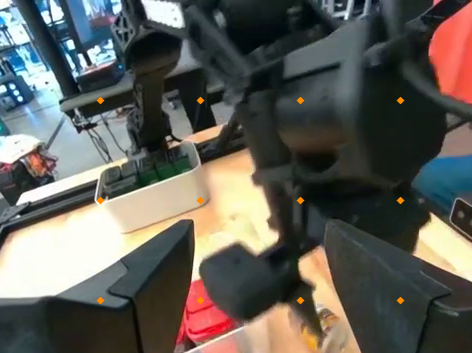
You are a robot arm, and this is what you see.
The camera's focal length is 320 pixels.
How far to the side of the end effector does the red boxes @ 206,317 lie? Left: 3 cm
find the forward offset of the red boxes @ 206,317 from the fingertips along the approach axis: 15 cm
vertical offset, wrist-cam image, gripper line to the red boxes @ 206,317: Down: 17 cm
